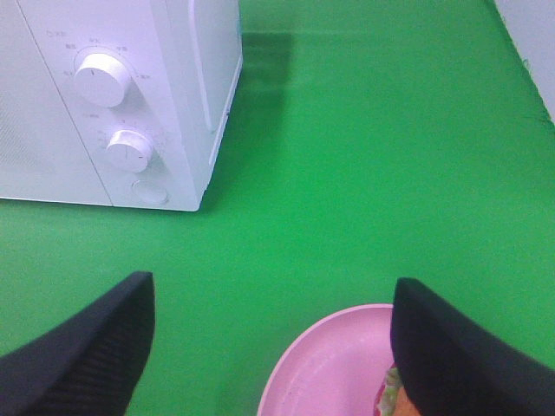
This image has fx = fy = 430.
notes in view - no
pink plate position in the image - x=334, y=368
